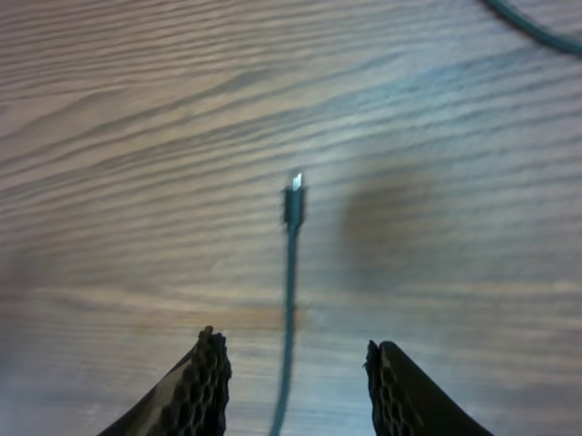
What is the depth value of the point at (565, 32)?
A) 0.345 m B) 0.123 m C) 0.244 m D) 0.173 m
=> D
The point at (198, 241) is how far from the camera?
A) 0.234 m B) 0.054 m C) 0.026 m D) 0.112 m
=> A
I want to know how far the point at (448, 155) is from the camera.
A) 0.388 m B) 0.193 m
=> B
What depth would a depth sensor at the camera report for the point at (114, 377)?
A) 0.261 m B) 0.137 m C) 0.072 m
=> A
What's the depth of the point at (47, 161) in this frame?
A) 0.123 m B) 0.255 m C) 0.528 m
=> B
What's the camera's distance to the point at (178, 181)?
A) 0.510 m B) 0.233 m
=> B
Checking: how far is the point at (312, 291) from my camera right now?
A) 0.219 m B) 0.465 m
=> A
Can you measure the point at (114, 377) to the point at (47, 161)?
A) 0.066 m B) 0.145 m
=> B
